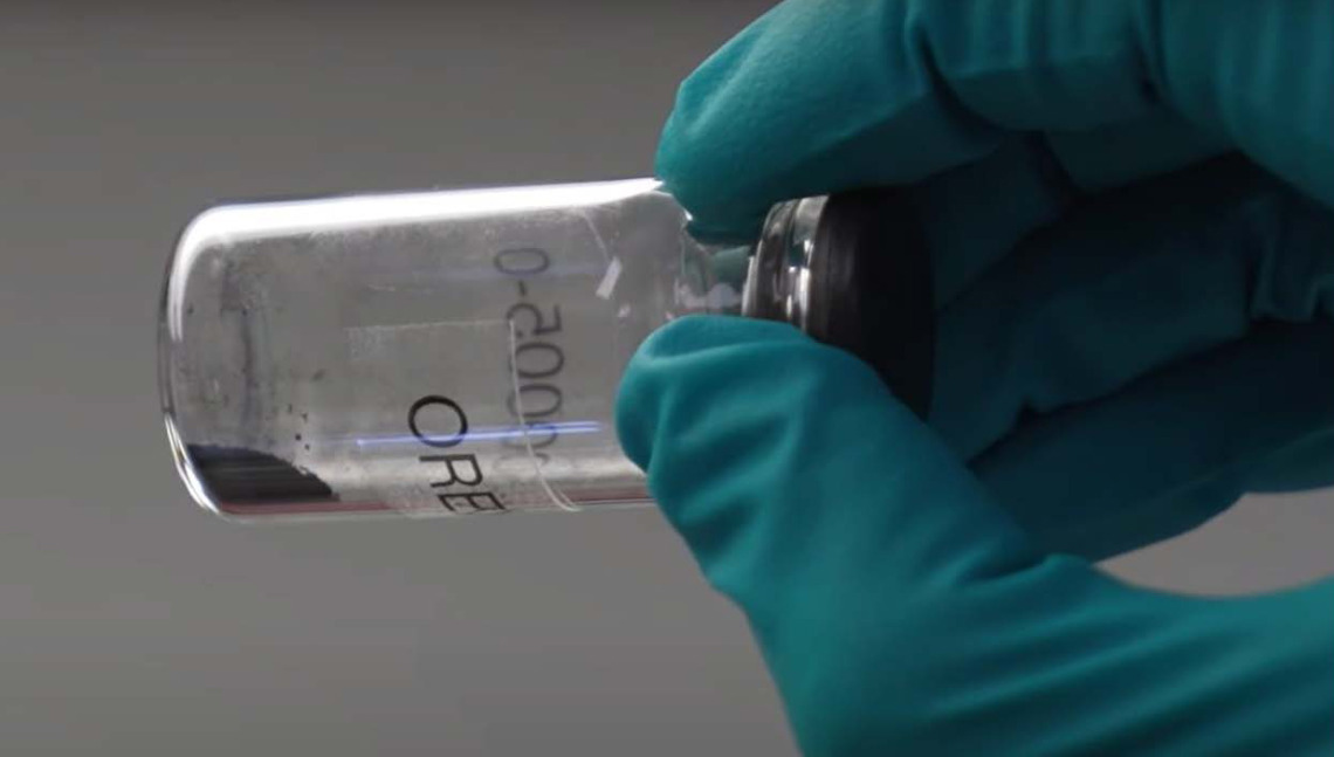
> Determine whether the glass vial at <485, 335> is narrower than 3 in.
yep
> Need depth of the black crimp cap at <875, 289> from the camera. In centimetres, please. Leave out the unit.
15.4
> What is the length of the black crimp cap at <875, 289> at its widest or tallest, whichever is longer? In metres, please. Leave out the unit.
0.017
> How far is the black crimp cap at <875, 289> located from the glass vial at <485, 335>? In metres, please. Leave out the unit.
0.036
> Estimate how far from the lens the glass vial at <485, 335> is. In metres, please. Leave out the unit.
0.175
